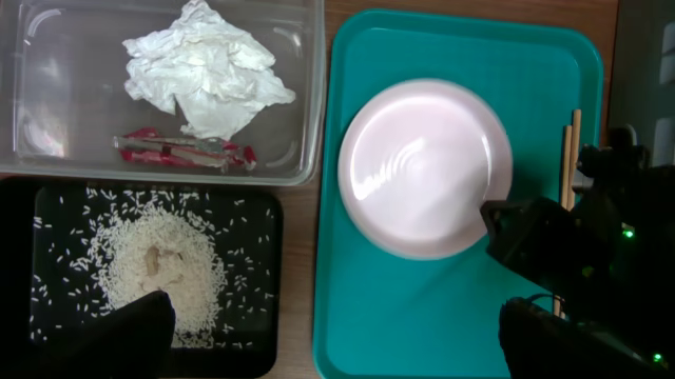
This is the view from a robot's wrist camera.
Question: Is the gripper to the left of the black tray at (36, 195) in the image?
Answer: No.

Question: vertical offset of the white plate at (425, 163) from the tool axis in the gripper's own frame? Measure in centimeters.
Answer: 6.8 centimetres down.

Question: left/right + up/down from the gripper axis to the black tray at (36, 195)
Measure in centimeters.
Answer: 31.0 centimetres left, 8.5 centimetres down.

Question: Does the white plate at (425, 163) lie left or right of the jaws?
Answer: Right.

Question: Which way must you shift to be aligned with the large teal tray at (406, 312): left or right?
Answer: Right.

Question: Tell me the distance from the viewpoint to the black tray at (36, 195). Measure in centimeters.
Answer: 34.8 centimetres.

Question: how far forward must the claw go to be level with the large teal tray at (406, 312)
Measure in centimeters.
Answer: 21.3 centimetres.

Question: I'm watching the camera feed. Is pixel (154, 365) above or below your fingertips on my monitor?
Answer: Below.

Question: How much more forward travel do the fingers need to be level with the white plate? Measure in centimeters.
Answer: 28.3 centimetres.

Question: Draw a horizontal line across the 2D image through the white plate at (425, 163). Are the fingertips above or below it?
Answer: Below.

